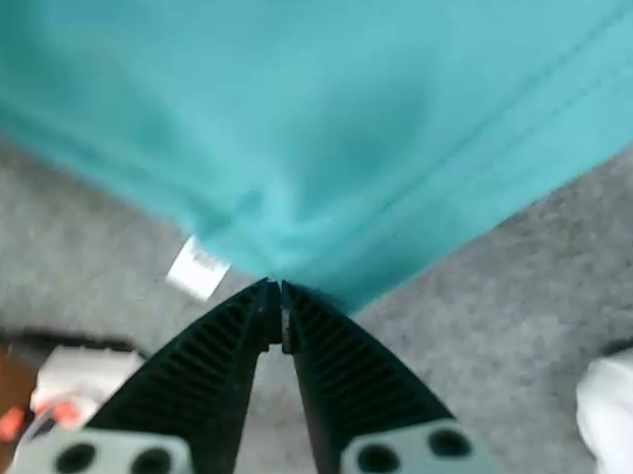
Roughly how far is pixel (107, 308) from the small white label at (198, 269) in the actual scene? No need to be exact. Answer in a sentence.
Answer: The estimated distance from the small white label at (198, 269) to pixel (107, 308) is 6cm.
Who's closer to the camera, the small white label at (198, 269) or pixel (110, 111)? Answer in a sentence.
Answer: Of pixel (110, 111) and the small white label at (198, 269), the one nearer the lens is pixel (110, 111).
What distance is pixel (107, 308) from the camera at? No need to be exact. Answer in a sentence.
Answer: The distance between the camera and pixel (107, 308) comes out to 21cm.
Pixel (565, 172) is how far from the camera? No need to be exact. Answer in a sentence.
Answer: The image puts pixel (565, 172) at a depth of 11cm.
